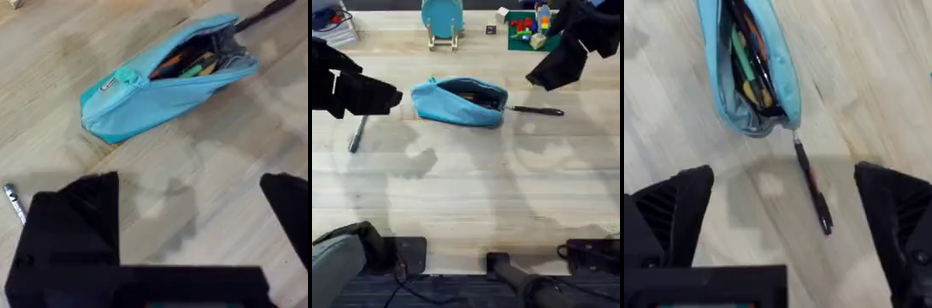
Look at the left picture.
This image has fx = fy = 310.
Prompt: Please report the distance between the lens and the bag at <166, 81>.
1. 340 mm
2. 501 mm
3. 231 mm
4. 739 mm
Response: 1

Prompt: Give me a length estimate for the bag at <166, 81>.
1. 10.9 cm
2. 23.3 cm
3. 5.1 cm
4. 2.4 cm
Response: 2

